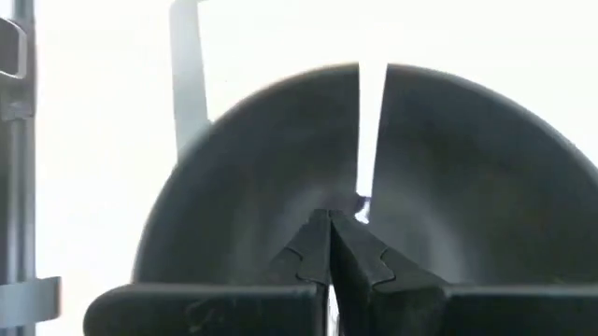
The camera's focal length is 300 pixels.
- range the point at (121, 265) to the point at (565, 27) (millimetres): 283
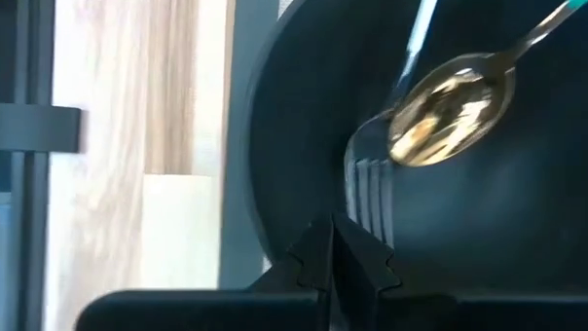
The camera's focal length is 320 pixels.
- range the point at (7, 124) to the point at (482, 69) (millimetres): 238
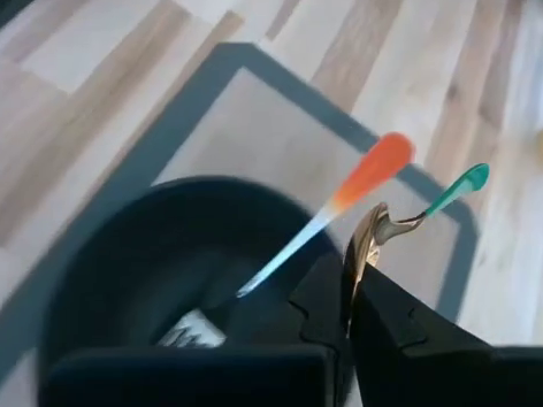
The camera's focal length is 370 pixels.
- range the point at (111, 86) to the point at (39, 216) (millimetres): 98
